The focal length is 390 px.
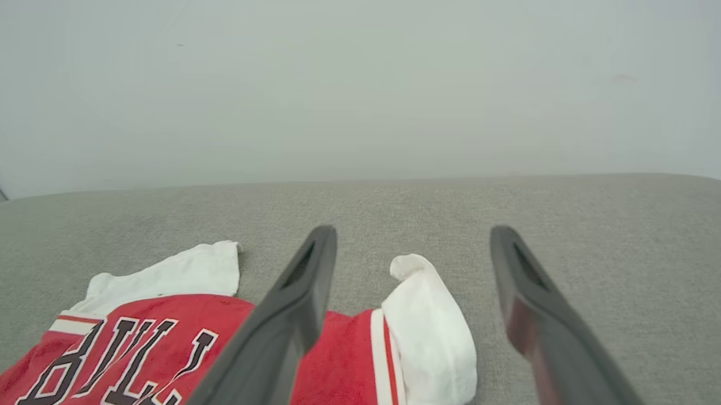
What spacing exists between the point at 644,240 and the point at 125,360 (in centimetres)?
42.3

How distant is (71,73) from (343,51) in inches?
18.12

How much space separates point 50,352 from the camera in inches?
11.29

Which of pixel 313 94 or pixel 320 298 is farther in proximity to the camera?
pixel 313 94

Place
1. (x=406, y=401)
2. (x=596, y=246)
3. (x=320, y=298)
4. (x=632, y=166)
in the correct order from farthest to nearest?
1. (x=632, y=166)
2. (x=596, y=246)
3. (x=406, y=401)
4. (x=320, y=298)

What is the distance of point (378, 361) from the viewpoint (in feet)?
0.756

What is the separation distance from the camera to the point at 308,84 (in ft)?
2.003

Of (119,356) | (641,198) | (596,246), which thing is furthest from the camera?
(641,198)

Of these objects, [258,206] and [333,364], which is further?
[258,206]

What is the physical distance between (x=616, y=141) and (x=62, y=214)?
31.48 inches

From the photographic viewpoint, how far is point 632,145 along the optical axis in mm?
564

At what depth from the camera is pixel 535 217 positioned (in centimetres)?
37.7

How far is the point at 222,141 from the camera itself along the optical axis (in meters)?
0.697

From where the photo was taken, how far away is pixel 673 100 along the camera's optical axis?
20.34 inches

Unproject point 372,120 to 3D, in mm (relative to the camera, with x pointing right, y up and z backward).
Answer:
(20, 131, -623)

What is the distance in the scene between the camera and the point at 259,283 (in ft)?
1.148

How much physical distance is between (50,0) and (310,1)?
0.402 m

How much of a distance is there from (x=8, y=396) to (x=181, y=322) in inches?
4.57

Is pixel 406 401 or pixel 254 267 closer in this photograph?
pixel 406 401

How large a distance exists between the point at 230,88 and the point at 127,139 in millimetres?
237

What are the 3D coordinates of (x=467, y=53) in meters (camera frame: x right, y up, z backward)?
(0.151, 0.213, -0.540)

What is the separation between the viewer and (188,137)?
0.705 m

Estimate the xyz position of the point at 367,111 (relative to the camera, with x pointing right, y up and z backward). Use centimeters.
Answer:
(1.1, 14.3, -61.6)
